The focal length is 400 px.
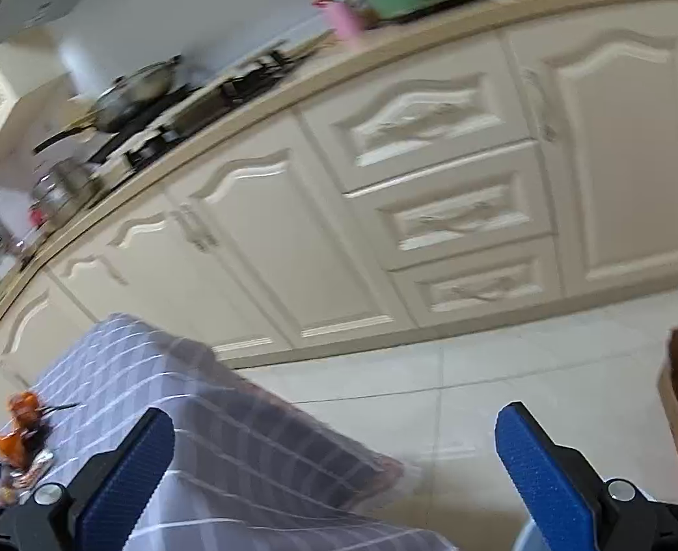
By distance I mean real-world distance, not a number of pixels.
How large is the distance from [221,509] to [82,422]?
0.217 m

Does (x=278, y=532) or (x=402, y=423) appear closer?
(x=278, y=532)

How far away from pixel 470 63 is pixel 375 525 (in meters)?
0.693

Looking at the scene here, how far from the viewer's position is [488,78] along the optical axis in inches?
24.02

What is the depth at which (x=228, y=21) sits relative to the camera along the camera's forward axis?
3.626 feet

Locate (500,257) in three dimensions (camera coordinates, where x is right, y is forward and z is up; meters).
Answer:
(0.369, 0.871, 0.045)

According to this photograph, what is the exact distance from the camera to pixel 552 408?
0.814m

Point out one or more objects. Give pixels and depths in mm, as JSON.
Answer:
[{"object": "trash", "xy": [21, 435], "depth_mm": 329}]

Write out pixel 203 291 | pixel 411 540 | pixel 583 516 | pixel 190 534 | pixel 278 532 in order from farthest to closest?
1. pixel 203 291
2. pixel 411 540
3. pixel 278 532
4. pixel 190 534
5. pixel 583 516

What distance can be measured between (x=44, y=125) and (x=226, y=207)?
4.683 feet

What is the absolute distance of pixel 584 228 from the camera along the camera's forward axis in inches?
30.12

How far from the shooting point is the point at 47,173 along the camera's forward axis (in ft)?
4.582

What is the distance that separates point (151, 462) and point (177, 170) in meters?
0.897

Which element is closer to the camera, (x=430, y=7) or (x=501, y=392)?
(x=430, y=7)

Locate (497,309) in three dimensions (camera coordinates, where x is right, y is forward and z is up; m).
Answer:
(0.413, 0.989, -0.085)

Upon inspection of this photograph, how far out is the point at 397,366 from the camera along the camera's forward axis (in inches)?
44.69

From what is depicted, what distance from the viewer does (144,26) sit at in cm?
113.1

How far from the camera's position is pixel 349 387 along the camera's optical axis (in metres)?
1.160
